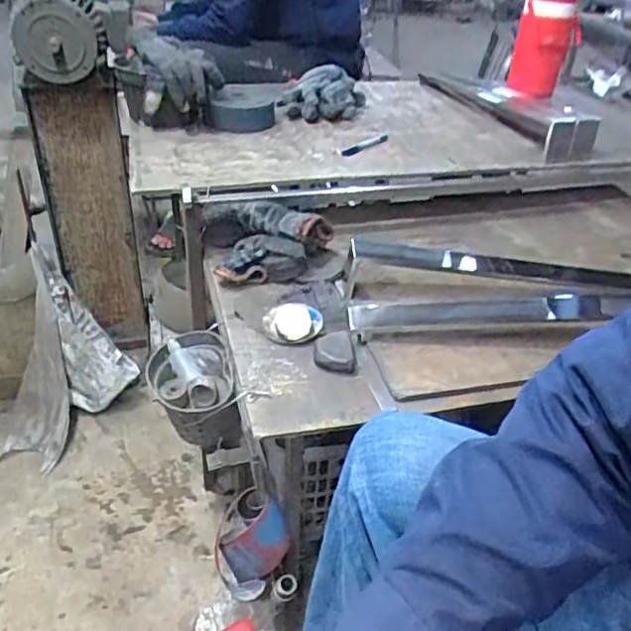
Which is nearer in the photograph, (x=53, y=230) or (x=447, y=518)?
(x=447, y=518)

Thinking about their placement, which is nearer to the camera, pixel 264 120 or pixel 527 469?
pixel 527 469

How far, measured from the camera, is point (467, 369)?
79.2cm

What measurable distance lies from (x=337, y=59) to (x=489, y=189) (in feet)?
2.577

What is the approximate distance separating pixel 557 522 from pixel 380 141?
0.936m

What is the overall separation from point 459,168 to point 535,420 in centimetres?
78.6

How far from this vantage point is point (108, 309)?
1.824 m

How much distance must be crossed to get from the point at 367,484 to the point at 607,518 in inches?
6.96

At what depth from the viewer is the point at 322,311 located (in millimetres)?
864

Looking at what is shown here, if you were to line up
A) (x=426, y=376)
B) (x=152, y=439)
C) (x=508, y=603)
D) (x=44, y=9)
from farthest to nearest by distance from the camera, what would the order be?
(x=152, y=439), (x=44, y=9), (x=426, y=376), (x=508, y=603)

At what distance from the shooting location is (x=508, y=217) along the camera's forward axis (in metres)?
1.119

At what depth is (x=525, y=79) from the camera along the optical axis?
4.655ft

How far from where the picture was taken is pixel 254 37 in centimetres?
147.1

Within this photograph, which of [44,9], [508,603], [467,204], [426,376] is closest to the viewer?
[508,603]

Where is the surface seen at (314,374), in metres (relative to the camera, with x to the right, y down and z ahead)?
(-0.002, 0.076, 0.769)

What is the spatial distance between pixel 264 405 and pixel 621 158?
2.938 ft

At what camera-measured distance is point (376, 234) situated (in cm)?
104.3

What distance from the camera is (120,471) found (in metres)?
1.408

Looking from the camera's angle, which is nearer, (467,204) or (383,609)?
(383,609)

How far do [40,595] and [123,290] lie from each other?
2.932 feet

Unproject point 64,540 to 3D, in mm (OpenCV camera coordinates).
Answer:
(-517, 464, 1237)

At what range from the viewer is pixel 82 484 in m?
1.362

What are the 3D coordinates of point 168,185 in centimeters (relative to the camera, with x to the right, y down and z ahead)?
(-23.9, -21.2, 97.3)
